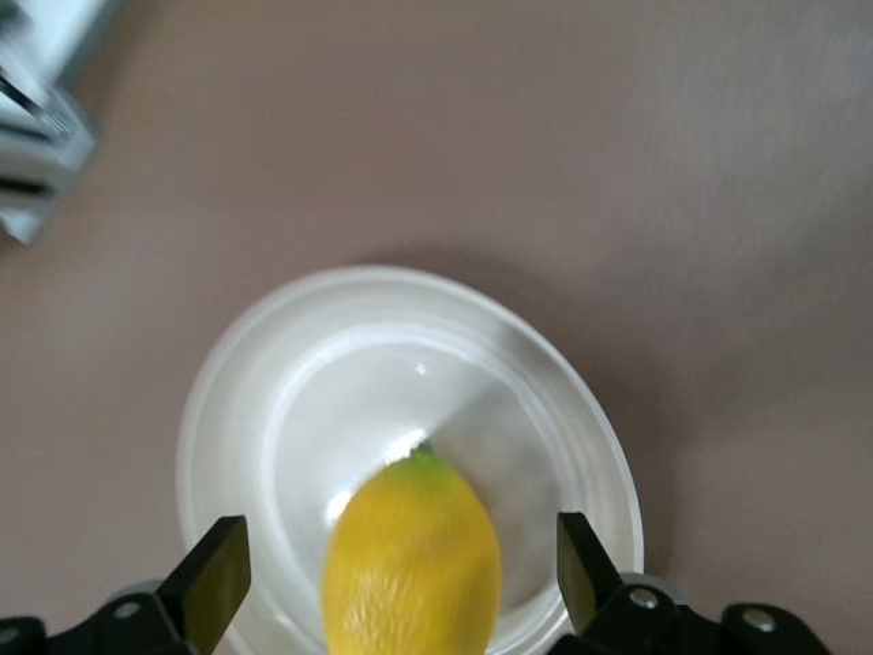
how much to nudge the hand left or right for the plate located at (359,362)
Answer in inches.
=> 0.8 in to the left
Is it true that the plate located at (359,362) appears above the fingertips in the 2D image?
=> Yes
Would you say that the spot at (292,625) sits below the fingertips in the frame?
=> Yes
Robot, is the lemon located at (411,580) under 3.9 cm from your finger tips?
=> Yes
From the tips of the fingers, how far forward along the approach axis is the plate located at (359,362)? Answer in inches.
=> 2.1 in
